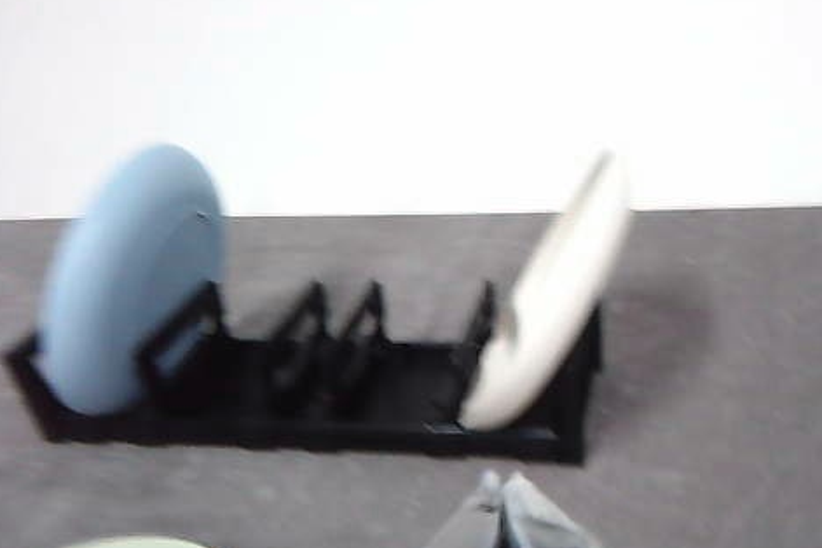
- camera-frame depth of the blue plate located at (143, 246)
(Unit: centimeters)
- 48.8cm
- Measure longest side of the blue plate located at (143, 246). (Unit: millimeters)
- 172mm
